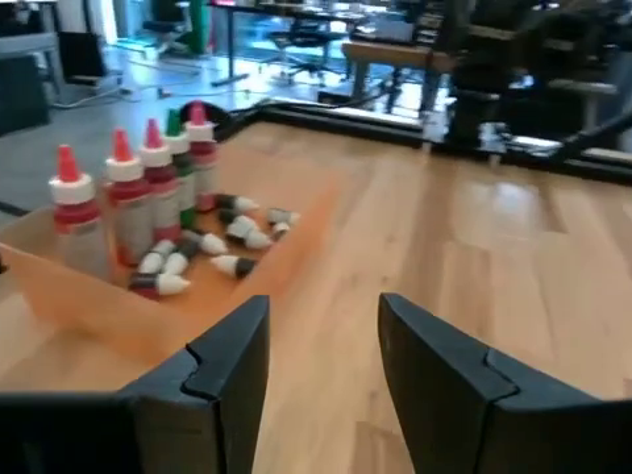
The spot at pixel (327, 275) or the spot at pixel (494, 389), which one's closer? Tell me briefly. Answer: Should be the spot at pixel (494, 389).
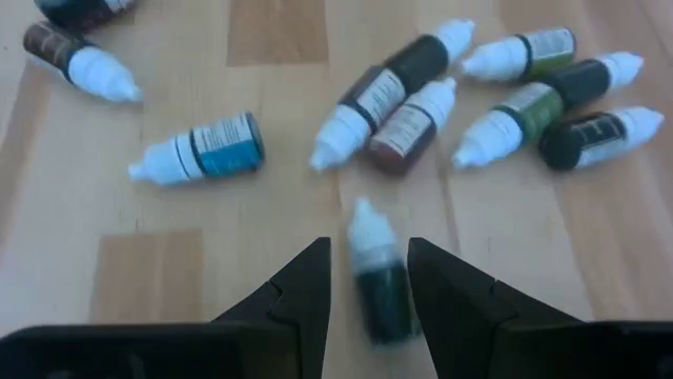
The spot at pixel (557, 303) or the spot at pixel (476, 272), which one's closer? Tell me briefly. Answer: Should be the spot at pixel (476, 272).
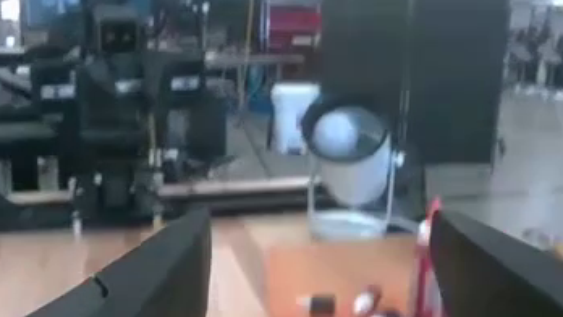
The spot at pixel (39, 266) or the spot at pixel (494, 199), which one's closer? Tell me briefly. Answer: Should be the spot at pixel (39, 266).
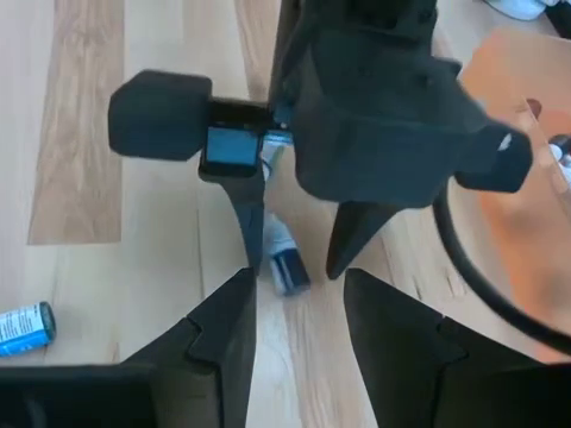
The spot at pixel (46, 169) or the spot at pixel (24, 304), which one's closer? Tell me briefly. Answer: Should be the spot at pixel (24, 304).
